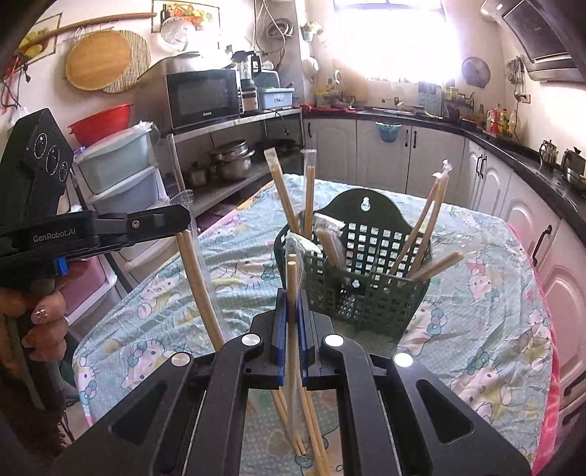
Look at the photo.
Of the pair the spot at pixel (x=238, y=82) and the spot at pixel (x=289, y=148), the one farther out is the spot at pixel (x=289, y=148).
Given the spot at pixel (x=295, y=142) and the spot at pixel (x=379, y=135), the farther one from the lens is the spot at pixel (x=295, y=142).
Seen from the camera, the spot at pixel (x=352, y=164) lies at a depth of 1.65 m.
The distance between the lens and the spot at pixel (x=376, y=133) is 1.41 m.
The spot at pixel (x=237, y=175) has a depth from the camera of 1.19 m.
